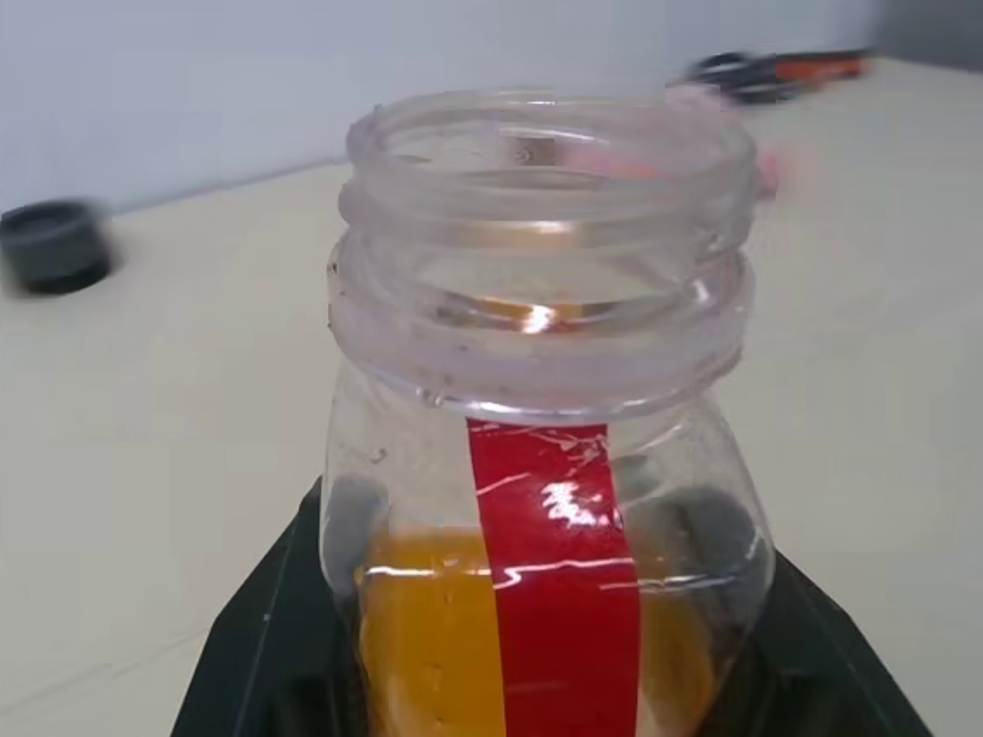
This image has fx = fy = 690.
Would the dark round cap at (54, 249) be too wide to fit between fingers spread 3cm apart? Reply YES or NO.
YES

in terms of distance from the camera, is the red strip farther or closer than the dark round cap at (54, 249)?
closer

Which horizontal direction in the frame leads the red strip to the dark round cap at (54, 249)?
left

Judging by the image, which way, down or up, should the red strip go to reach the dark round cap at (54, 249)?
up

